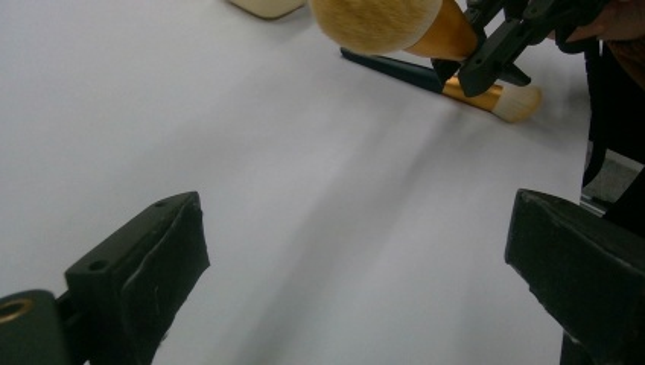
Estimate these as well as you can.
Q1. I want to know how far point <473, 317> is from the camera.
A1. 17.4 cm

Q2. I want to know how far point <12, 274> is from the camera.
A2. 15.1 cm

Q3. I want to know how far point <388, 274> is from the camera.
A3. 18.1 cm

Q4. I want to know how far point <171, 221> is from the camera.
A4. 7.8 cm

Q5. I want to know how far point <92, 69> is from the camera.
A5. 24.4 cm

